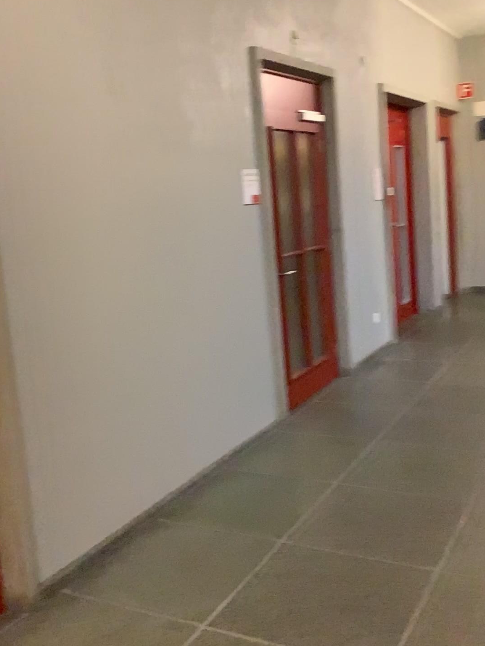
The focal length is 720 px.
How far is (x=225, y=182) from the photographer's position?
4.36 m

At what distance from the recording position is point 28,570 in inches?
114

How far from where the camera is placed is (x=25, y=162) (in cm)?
288

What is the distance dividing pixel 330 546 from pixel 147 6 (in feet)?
8.96

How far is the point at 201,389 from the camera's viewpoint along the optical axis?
413 cm

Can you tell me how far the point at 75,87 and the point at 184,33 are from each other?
1.03 metres

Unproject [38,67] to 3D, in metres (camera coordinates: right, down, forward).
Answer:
(-0.84, -1.05, 2.92)

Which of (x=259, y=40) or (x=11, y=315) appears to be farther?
(x=259, y=40)

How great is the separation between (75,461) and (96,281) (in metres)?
0.80

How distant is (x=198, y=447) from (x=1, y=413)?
155 cm

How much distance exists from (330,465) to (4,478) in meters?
1.92

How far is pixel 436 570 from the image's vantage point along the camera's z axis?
290cm

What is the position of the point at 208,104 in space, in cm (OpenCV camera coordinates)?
(-20, -127, 414)

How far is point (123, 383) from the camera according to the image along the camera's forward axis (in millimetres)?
3484

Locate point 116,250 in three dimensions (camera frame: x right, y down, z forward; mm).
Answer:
(-597, -344, 3421)

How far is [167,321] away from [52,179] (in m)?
1.08

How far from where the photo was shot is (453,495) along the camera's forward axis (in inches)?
140

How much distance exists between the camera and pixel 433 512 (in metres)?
3.40

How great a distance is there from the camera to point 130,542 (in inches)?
130

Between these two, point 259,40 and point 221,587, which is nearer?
point 221,587
